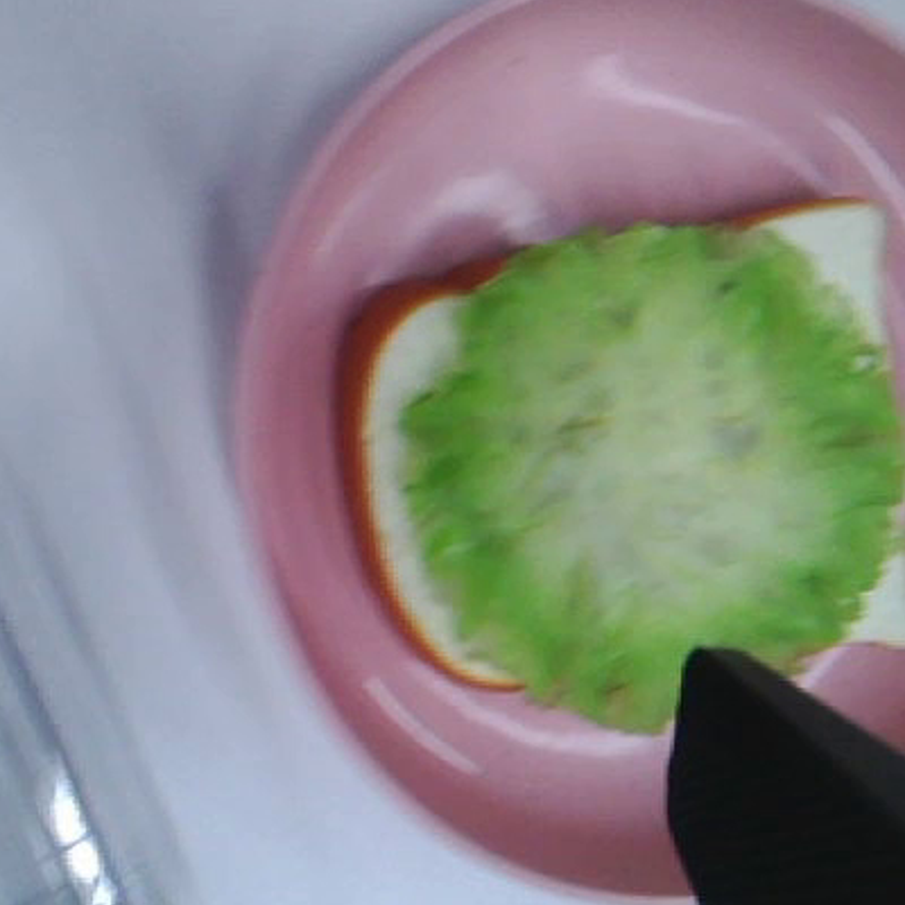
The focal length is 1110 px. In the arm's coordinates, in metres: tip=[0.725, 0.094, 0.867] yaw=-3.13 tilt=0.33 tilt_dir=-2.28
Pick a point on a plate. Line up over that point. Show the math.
Plate: pixel (616, 93)
Spot straight below the gripper: (161, 507)
Gap right in the image ~ 0.104 m
Gap up in the image ~ 0.095 m
Image right, in the arm's axes = (cos(yaw), sin(yaw)) = (cos(-3.13), sin(-3.13)) = (-1.000, -0.012)
Image up, in the arm's axes = (-sin(yaw), cos(yaw)) = (0.012, -1.000)
Move = gap right * image right + gap up * image up = 0.104 * (-1.000, -0.012) + 0.095 * (0.012, -1.000) = (-0.103, -0.096) m
New position = tip + move = (0.725, 0.094) + (-0.103, -0.096) = (0.622, -0.002) m
Distance to move = sqrt((-0.103)**2 + (-0.096)**2) = 0.141 m
Lined up before moving (within 0.02 m)? 0.141 >= 0.02, so no
